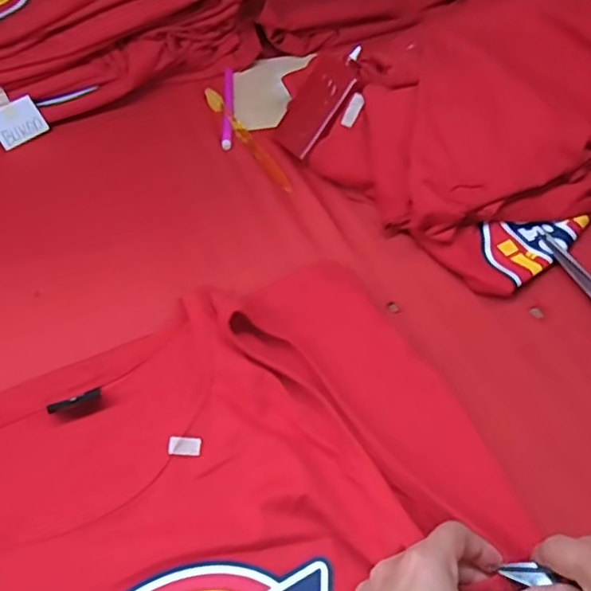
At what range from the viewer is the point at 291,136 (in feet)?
2.028

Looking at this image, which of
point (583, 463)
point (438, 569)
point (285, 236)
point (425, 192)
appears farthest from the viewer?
point (285, 236)

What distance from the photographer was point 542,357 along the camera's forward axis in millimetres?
486

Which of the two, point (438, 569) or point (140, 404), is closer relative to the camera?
point (438, 569)

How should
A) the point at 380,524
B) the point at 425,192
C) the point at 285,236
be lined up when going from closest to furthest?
1. the point at 380,524
2. the point at 425,192
3. the point at 285,236

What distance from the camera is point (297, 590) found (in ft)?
1.297

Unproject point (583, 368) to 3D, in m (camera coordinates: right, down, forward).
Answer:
(0.232, 0.059, 0.477)

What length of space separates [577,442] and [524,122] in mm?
273

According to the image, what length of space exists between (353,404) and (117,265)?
26.6 cm

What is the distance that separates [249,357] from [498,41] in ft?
1.224

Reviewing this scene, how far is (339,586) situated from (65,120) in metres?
0.569

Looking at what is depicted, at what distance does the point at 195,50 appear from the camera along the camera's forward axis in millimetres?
695

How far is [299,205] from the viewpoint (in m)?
0.590

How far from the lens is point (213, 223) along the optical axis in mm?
583

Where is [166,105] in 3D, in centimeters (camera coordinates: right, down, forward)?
(-14.9, -22.1, 68.8)

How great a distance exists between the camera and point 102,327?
51.6 cm

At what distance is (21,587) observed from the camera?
404mm

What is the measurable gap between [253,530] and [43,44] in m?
0.545

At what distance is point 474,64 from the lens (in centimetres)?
54.1

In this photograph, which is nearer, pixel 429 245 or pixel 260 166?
pixel 429 245

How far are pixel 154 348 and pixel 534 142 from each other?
0.370m

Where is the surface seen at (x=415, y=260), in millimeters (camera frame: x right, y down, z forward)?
(109, -32, 541)

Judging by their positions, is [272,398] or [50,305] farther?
[50,305]
